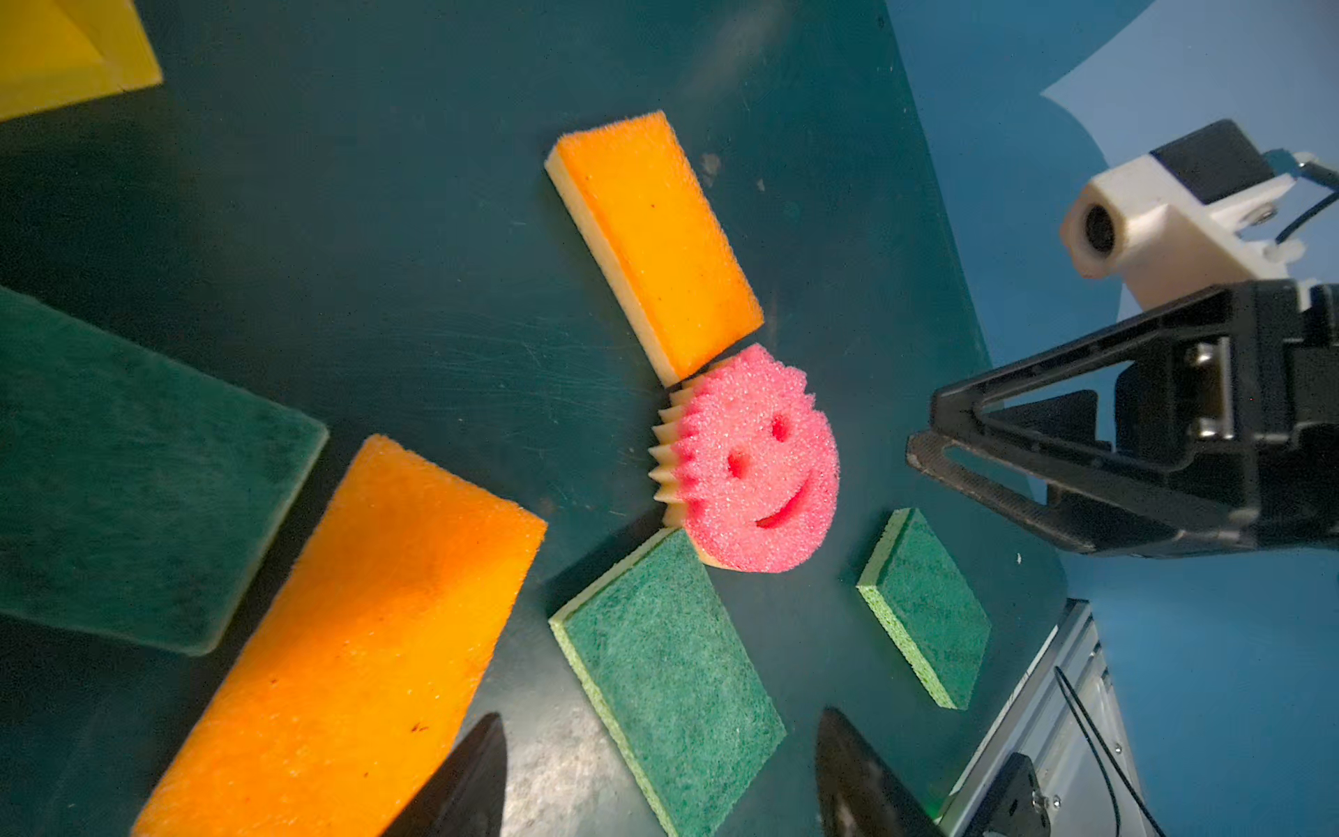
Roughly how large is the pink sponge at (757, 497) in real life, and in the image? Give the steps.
Real size ≈ 9.8 cm
Opposite edges: (700, 375), (791, 567)
Size in the image = √((791 − 700)² + (567 − 375)²) = 212 px
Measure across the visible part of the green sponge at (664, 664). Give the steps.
Real size ≈ 11.8 cm
Opposite edges: (611, 569), (738, 797)
Size in the image = √((738 − 611)² + (797 − 569)²) = 261 px
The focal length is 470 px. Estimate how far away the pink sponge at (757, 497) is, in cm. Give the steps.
Depth = focal length × real size ÷ size in the image = 470 × 9.8 ÷ 212 = 21.7 cm
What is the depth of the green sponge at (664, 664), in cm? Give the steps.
Depth = focal length × real size ÷ size in the image = 470 × 11.8 ÷ 261 = 21.2 cm
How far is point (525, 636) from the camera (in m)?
0.196
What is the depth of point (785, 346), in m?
0.303
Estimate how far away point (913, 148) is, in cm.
43.6
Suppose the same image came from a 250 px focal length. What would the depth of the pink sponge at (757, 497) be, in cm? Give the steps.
Depth = focal length × real size ÷ size in the image = 250 × 9.8 ÷ 212 = 11.6 cm
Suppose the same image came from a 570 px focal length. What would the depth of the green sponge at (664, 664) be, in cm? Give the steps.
Depth = focal length × real size ÷ size in the image = 570 × 11.8 ÷ 261 = 25.8 cm
